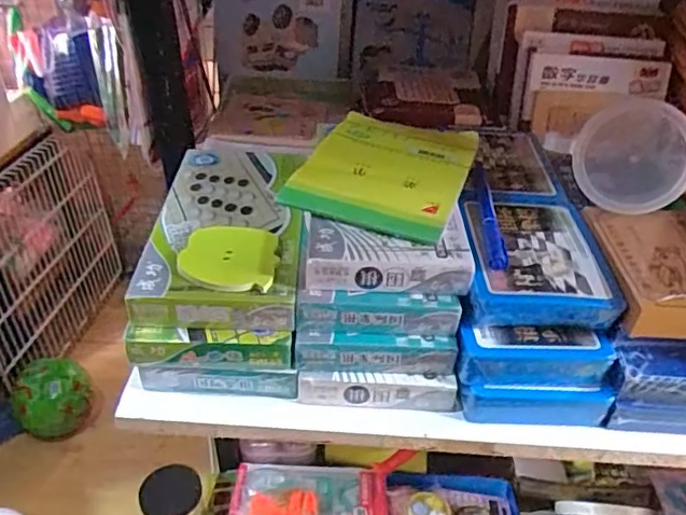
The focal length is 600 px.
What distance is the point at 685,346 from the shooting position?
1.407 feet

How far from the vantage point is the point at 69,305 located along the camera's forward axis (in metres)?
1.328

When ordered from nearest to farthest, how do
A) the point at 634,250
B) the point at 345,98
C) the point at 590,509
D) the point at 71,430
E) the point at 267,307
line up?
the point at 267,307
the point at 634,250
the point at 345,98
the point at 590,509
the point at 71,430

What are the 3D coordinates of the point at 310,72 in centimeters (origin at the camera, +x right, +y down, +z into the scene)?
(-4.0, -23.1, 75.1)

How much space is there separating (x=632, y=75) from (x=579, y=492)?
57.6cm

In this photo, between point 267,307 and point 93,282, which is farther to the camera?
point 93,282

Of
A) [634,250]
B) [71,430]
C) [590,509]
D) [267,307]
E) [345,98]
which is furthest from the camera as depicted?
[71,430]

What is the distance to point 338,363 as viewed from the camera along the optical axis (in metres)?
0.429

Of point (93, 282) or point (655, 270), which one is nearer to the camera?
point (655, 270)

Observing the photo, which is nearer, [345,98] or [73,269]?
[345,98]

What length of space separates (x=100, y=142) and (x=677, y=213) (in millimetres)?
1189

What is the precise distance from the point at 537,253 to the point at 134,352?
30.4 cm

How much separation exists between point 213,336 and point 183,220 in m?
0.107

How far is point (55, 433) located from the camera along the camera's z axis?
1100 millimetres

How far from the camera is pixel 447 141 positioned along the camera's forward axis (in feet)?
1.784

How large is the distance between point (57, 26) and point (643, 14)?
96.9 centimetres

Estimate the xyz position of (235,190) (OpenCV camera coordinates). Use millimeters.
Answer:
(-93, -58, 520)

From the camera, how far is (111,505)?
1.023m

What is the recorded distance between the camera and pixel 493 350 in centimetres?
41.5

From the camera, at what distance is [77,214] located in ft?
4.395

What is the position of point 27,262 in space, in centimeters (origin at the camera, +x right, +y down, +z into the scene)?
(-61.9, 1.0, 118.6)

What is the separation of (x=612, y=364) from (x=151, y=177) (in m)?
1.203

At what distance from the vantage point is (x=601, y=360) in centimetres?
42.1
